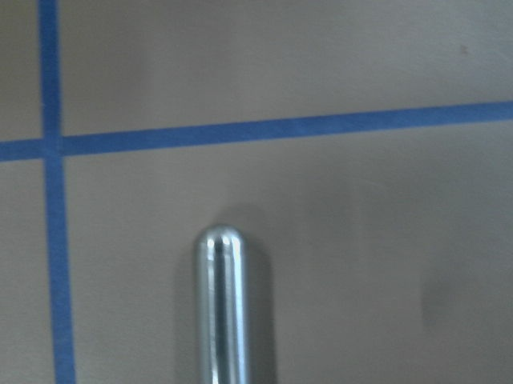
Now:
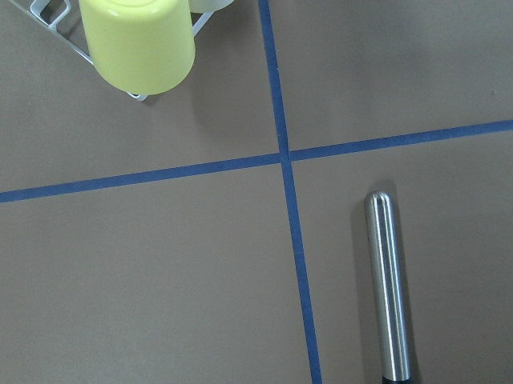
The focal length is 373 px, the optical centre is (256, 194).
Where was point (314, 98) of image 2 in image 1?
[119, 38]
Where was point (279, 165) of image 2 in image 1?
[39, 163]
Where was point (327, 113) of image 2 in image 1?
[142, 68]
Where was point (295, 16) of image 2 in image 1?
out of view
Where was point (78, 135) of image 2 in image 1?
out of view
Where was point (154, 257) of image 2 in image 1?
out of view
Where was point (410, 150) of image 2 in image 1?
[300, 150]
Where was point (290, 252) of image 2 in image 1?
[46, 340]
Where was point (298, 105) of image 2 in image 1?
[87, 49]
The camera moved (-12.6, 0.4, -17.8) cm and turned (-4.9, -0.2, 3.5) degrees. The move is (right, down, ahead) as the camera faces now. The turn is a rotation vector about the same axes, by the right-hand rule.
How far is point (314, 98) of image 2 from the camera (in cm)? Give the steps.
Match in image 1: (119, 38)
Lens distortion: small
Without the rotation = (119, 38) rotated by (4.9, 0.2, -3.5) degrees = (104, 8)
Disparity in x = 104 - 314 = -210 px
Pixels from centre = 104 - 256 = -152 px
Depth = (focal length * move right - pixels from centre * move ahead) / disparity = (373 * (-12.6) - (-152) * (-17.8)) / (-210) = (-4699.8 - 2705.6) / (-210) = -7405.4 / (-210) = 35.3 cm
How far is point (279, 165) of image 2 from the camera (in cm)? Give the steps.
Match in image 1: (39, 163)
Lens distortion: small
Without the rotation = (39, 163) rotated by (4.9, 0.2, -3.5) degrees = (36, 144)
Disparity in x = 36 - 279 = -243 px
Pixels from centre = 36 - 256 = -220 px
Depth = (focal length * move right - pixels from centre * move ahead) / disparity = (373 * (-12.6) - (-220) * (-17.8)) / (-243) = (-4699.8 - 3916) / (-243) = -8615.8 / (-243) = 35.5 cm
